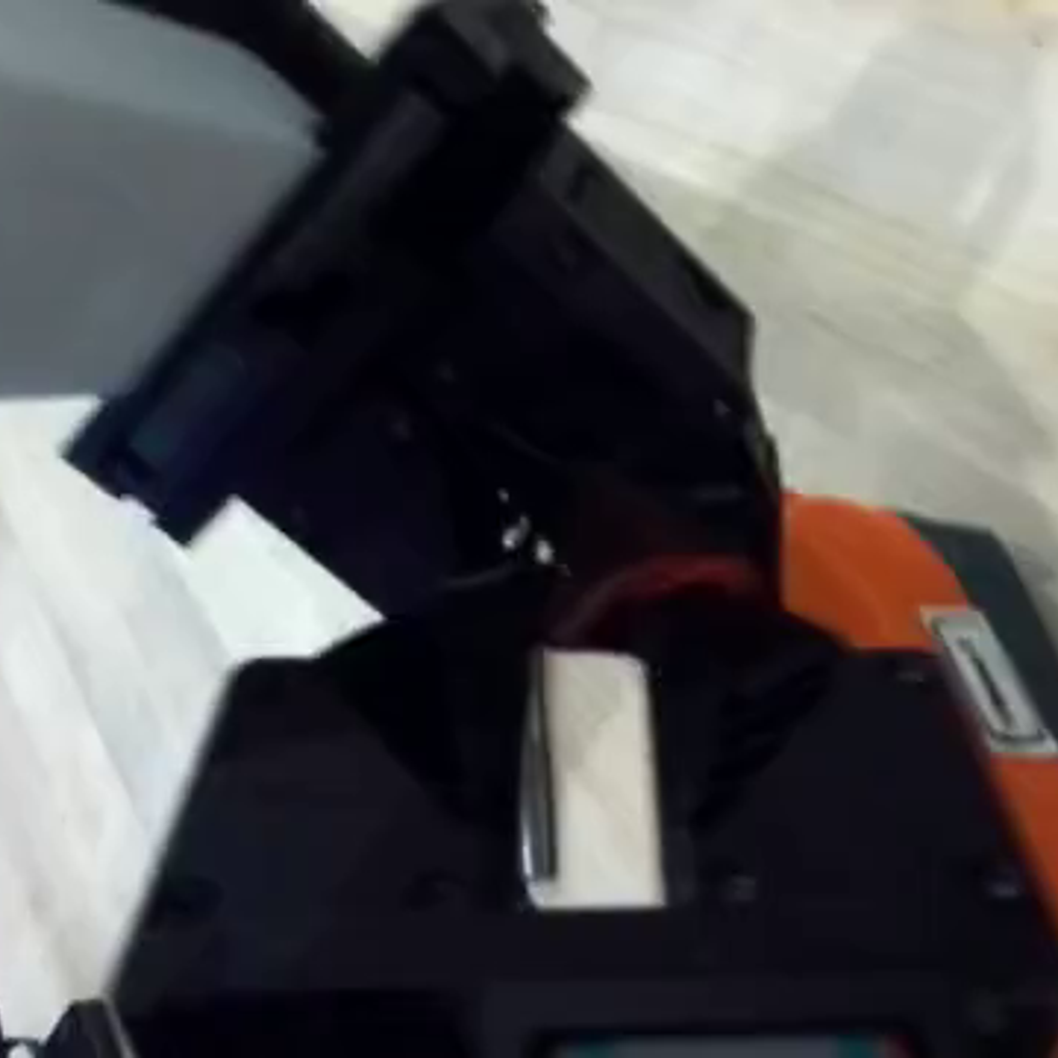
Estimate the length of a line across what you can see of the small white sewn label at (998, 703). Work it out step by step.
Real size: about 3.5 cm
Endpoints: (948, 609), (1026, 754)
Size in pixels = sqrt((1026 - 948)^2 + (754 - 609)^2) = 165 px
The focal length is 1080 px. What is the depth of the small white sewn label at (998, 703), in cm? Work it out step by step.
Depth = focal length * real size / size in pixels = 1080 * 3.5 / 165 = 22.9 cm
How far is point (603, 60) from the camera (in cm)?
44.2
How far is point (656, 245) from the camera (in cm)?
18.4
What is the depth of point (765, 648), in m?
0.161
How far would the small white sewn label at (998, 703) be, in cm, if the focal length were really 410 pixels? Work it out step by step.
Depth = focal length * real size / size in pixels = 410 * 3.5 / 165 = 8.7 cm
